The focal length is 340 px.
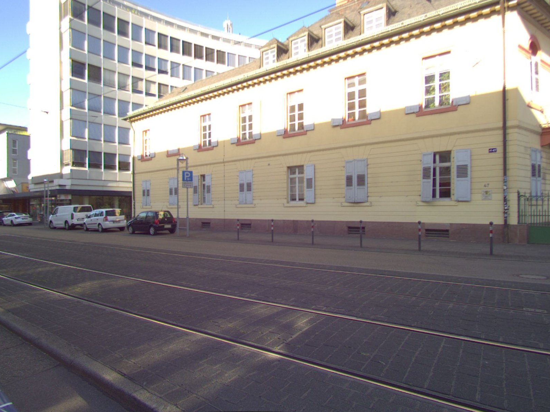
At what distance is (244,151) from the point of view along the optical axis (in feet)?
68.6

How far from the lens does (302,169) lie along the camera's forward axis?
19.3 meters

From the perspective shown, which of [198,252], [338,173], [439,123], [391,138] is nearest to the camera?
[198,252]

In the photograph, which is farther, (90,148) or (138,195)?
(90,148)

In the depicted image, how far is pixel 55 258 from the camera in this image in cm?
986

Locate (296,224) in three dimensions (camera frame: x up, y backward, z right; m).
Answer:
(-0.99, -18.78, 1.12)

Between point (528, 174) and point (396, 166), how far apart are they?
15.5 ft

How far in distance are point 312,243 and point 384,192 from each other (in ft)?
14.8

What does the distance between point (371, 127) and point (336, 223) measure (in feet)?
15.7

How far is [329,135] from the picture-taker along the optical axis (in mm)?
17688

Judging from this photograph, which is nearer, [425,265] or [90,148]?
[425,265]

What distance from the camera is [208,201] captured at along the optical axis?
74.7ft

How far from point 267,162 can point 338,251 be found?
29.9ft

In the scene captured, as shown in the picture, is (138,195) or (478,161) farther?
(138,195)

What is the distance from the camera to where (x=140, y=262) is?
9.10m

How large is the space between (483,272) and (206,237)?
13.4 metres

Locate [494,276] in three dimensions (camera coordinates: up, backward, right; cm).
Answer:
(-142, -746, 451)

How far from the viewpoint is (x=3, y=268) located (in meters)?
8.29

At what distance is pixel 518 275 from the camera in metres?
7.57

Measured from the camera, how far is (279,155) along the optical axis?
19.4 metres

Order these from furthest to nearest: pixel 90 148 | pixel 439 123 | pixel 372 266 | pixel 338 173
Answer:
pixel 90 148 → pixel 338 173 → pixel 439 123 → pixel 372 266

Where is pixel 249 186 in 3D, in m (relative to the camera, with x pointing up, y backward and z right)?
(1.12, -20.72, -1.59)

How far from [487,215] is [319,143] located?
26.3 ft
